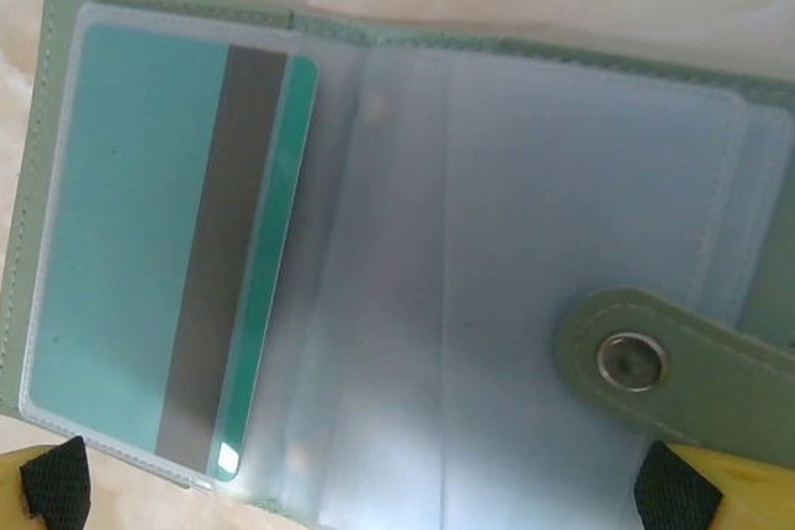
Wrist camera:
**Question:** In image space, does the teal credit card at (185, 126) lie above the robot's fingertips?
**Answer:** Yes.

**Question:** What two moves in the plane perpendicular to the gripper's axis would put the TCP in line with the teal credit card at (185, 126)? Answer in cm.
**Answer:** Left 3.5 centimeters; up 4.6 centimeters.

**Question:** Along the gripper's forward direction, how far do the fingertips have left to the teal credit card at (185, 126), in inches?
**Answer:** Around 1.9 inches.

